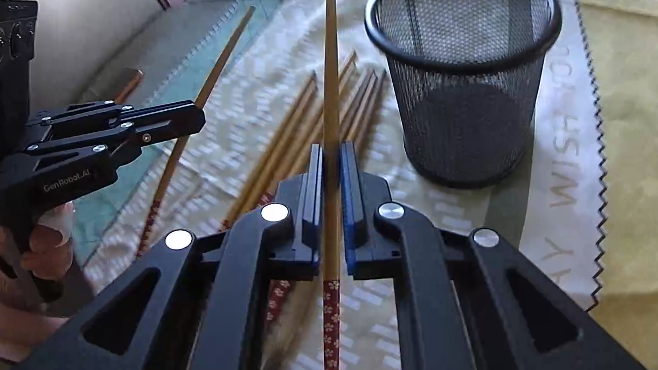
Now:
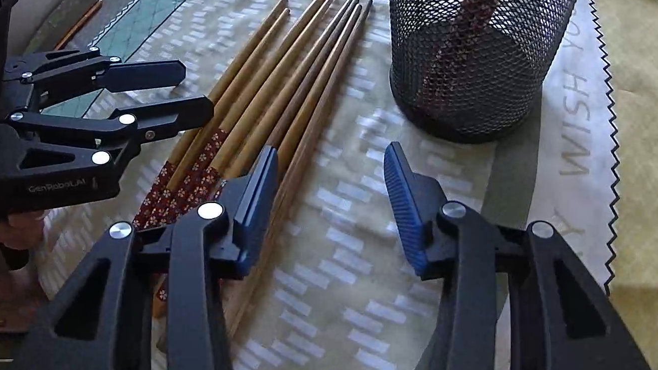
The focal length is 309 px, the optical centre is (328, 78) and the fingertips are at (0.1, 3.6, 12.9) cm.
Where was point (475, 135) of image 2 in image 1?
[474, 181]
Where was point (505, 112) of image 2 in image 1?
[499, 159]
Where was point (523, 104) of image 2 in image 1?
[515, 150]
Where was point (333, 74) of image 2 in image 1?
[357, 141]
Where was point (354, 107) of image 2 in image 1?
[375, 167]
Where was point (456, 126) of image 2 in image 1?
[458, 175]
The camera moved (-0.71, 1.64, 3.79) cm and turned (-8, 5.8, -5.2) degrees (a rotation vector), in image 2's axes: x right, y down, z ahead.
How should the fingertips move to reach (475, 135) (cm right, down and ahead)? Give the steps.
Match in image 1: (474, 181)
Lens distortion: too large to triangulate
Estimated depth ≈ 12.9 cm
Right of the camera ≈ 6.7 cm
Down from the camera ≈ 2.6 cm
From the fingertips = (right, down, depth) − fingertips = (6.7, 2.6, 12.9) − (0.1, 3.6, 12.9) = (6.6, -1.0, 0.0) cm
If I closed now, would that point be between the fingertips? no
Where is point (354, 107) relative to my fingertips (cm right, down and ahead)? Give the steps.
Match in image 1: (375, 167)
Lens distortion: too large to triangulate
Estimated depth ≈ 15.8 cm
Right of the camera = (x − centre x) × depth / focal length = (354 − 328) × 15.8 / 309 = 1.3 cm
Down from the camera = (y − centre y) × depth / focal length = (107 − 78) × 15.8 / 309 = 1.5 cm
From the fingertips = (right, down, depth) − fingertips = (1.3, 1.5, 15.8) − (0.1, 3.6, 12.9) = (1.2, -2.1, 2.9) cm
If I closed now, would that point be between the fingertips? no
